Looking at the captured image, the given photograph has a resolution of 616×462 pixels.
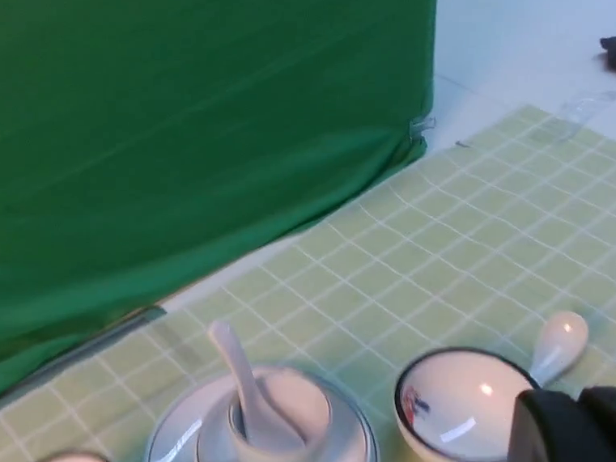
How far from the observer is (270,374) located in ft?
1.73

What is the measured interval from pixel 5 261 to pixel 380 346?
12.99 inches

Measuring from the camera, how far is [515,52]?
3.476ft

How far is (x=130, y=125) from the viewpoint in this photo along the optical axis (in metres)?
0.59

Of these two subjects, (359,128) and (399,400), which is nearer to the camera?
(399,400)

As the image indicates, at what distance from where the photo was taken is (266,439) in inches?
19.71

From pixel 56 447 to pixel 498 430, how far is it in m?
0.36

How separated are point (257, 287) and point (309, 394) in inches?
9.08

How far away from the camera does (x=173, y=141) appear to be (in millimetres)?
628

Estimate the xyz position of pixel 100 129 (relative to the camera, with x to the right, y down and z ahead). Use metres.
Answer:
(-0.163, -0.079, 0.574)

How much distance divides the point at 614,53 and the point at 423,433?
26.20 inches

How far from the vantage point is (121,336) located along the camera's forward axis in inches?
27.20

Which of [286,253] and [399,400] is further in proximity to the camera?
[286,253]

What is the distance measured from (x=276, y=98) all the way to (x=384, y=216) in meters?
0.20

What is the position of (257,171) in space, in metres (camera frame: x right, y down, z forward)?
(-0.049, -0.058, 0.714)

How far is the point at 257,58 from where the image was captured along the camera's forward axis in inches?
25.44

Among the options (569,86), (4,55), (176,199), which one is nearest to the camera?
(4,55)

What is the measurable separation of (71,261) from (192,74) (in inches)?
7.46

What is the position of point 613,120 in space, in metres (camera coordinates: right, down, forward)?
(0.372, -0.134, 0.914)

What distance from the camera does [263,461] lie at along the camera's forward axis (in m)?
0.49

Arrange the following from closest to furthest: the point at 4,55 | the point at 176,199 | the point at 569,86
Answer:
the point at 4,55
the point at 176,199
the point at 569,86

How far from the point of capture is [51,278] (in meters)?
0.61

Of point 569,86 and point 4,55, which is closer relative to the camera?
point 4,55
